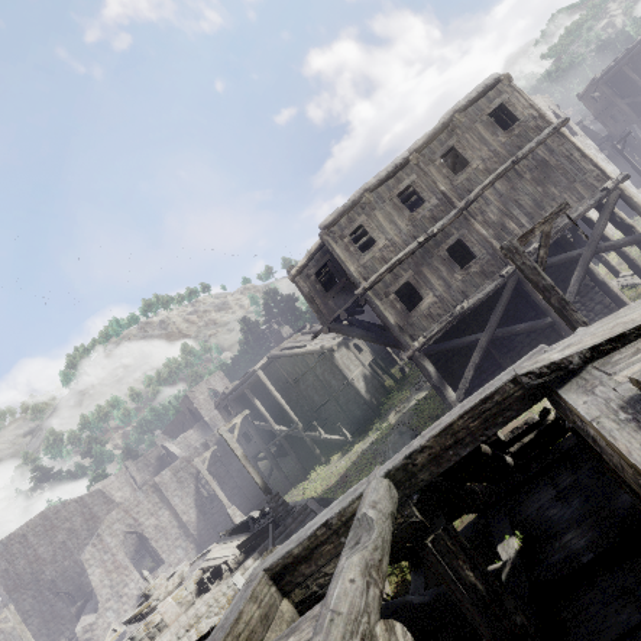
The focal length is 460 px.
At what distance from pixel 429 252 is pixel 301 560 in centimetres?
1224

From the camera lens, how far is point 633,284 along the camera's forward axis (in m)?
19.0

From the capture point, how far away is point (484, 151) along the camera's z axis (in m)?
15.8

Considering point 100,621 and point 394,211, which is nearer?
point 394,211

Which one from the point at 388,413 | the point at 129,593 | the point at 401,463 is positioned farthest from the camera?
the point at 129,593

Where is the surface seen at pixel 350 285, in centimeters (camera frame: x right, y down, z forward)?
(136, -153, 1940)

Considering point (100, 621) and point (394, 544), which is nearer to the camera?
point (394, 544)

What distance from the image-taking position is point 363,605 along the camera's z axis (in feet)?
12.3

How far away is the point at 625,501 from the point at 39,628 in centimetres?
5345

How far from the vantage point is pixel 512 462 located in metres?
8.20

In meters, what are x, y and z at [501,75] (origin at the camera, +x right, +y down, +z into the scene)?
(6.65, -8.98, 15.44)

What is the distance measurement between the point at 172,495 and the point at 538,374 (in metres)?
43.9

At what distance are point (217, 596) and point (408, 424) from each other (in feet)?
42.9

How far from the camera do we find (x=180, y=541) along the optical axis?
42.4 metres

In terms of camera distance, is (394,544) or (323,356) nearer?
(394,544)

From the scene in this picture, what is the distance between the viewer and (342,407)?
124 feet

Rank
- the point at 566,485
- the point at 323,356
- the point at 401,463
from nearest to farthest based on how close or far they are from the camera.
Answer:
the point at 401,463
the point at 566,485
the point at 323,356

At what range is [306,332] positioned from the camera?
43616 mm

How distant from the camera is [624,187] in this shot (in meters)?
14.6

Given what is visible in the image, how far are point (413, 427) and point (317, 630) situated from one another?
2245 cm

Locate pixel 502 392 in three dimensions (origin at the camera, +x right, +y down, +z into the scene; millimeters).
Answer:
(2165, 834, 5386)

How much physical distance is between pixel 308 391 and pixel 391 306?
23.8 m

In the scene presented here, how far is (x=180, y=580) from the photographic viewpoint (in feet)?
74.3
